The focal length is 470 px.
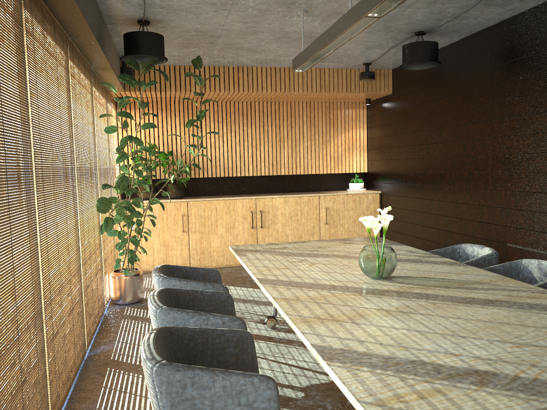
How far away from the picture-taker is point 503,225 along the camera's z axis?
587 centimetres

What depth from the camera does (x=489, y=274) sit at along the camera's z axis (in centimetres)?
366

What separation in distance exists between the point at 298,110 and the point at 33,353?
734cm

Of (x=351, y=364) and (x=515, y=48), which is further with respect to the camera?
(x=515, y=48)

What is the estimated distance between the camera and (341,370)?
2.02 meters

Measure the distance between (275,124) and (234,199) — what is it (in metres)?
1.83

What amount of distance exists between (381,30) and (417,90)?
1988mm

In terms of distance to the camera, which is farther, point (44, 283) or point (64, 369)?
point (64, 369)

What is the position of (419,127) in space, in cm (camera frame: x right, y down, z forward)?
(238, -125, 770)

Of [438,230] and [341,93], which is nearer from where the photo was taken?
[438,230]

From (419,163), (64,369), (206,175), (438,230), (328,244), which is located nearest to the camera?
(64,369)

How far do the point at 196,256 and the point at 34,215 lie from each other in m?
5.53

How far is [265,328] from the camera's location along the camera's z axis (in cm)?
531

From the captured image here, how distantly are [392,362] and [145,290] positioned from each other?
18.6 ft

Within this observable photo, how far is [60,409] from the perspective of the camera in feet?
11.5

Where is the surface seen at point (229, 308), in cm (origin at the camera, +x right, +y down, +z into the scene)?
(-34, 81, 370)

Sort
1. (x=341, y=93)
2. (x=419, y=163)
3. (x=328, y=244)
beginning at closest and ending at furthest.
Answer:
(x=328, y=244) → (x=419, y=163) → (x=341, y=93)

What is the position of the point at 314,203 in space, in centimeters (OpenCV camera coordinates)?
(78, -4, 893)

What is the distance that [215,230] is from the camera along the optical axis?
337 inches

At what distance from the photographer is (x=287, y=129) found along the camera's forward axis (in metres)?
9.38

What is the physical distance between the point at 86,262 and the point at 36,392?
2.05m

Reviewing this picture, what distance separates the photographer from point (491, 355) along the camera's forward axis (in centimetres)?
213

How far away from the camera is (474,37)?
20.5ft
